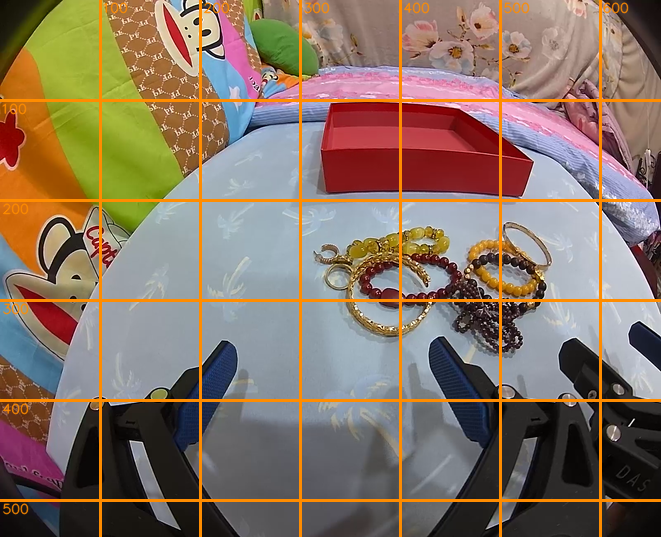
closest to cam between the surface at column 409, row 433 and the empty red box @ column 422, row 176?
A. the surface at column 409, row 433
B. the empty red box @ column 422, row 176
A
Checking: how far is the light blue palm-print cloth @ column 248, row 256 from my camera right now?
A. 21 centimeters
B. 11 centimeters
A
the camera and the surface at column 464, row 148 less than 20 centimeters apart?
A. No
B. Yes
A
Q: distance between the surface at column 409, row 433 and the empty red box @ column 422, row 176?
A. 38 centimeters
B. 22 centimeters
B
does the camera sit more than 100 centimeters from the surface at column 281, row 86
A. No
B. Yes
A
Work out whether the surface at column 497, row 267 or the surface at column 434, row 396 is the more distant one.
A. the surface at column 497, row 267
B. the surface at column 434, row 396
A
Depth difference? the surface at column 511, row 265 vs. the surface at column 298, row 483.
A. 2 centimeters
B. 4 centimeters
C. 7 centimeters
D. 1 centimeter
C
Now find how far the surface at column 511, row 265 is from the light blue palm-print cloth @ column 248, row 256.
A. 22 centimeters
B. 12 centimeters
A
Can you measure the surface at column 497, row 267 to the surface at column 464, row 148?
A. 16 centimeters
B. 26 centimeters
B
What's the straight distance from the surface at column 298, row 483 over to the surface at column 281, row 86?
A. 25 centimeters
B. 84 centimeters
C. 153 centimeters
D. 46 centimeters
B
